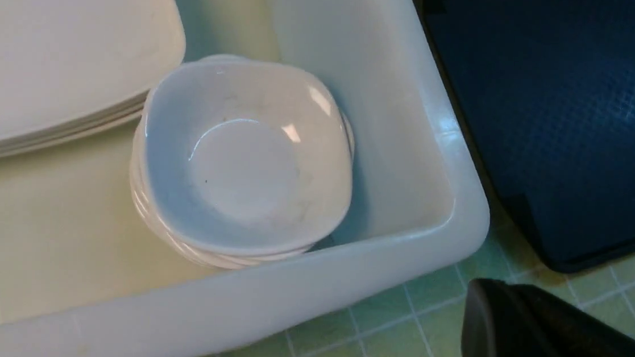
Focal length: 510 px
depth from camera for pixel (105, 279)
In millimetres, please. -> 334 millimetres
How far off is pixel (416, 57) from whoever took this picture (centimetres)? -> 28.4 centimetres
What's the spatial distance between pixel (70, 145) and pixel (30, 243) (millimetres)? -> 71 millimetres
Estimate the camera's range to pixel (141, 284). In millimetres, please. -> 338 millimetres
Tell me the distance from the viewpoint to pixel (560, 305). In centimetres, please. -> 10.4 centimetres
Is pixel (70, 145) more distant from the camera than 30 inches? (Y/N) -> N
